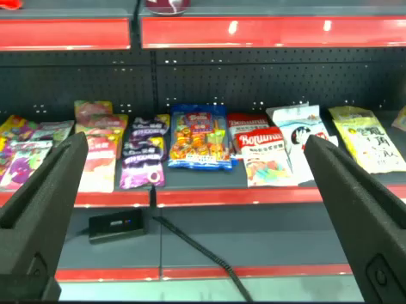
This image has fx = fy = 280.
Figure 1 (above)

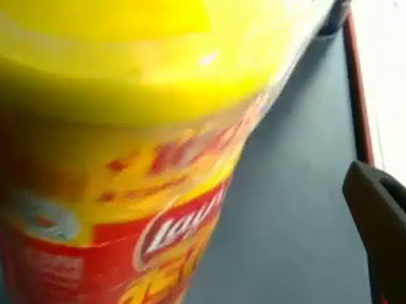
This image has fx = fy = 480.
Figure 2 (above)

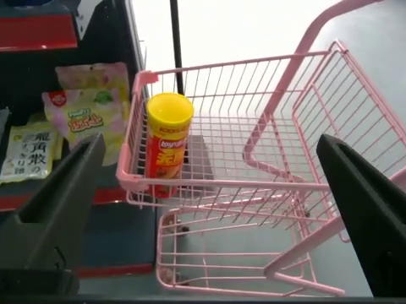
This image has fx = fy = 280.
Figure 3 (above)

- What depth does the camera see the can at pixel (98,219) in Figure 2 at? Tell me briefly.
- Around 9.3 cm.
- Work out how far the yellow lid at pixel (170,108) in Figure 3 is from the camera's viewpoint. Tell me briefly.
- 39.2 cm.
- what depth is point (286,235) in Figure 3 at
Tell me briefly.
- It's roughly 111.6 cm from the lens.
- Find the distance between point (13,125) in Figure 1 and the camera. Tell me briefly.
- I'd estimate 77.0 cm.
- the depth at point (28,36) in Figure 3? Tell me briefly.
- Estimated at 34.9 cm.
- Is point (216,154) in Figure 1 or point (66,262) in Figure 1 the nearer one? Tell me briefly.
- Point (216,154) in Figure 1 is closest.
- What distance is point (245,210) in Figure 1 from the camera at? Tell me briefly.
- Roughly 109.1 cm.
